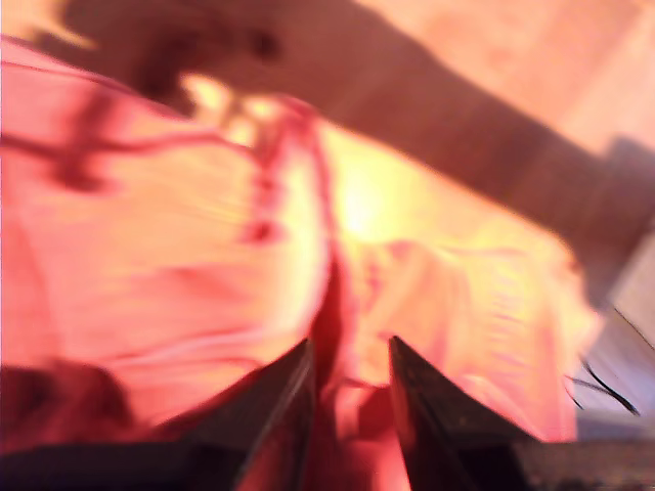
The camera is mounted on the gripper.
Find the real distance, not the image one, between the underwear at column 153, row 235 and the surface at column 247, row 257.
3.7 centimeters
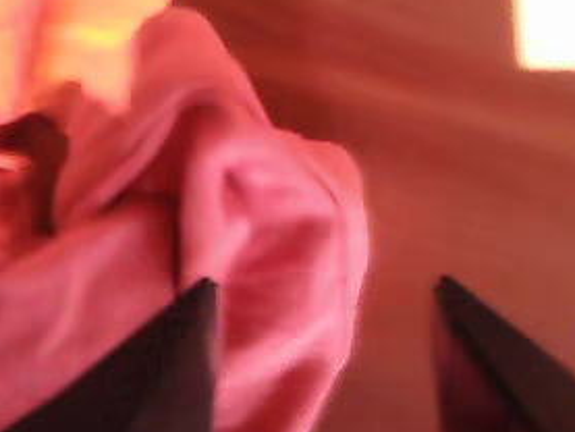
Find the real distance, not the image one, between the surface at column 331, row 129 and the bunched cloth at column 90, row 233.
6.1 centimeters
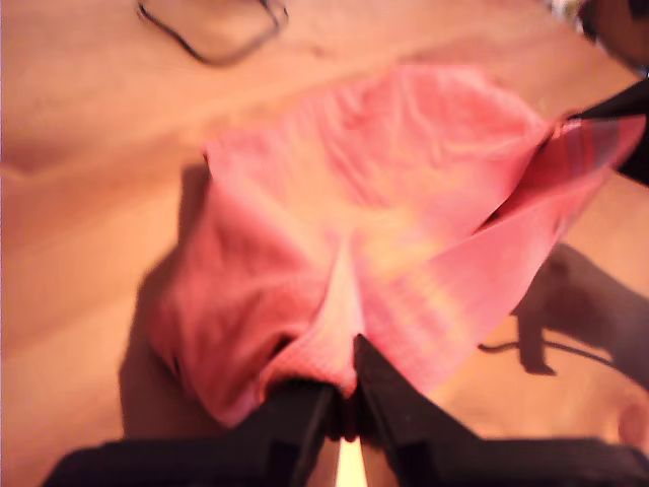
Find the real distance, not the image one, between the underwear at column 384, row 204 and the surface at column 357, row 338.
17.6 centimeters
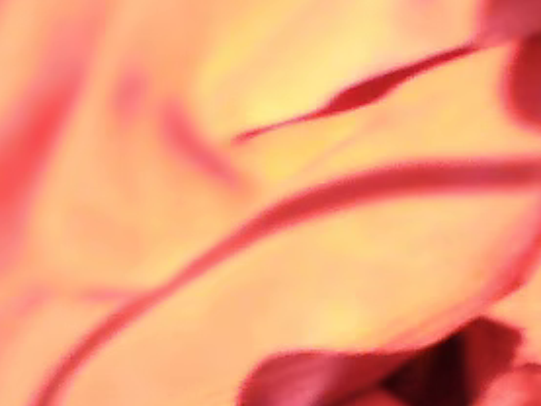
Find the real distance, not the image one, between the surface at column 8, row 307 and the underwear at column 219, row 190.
5.5 centimeters
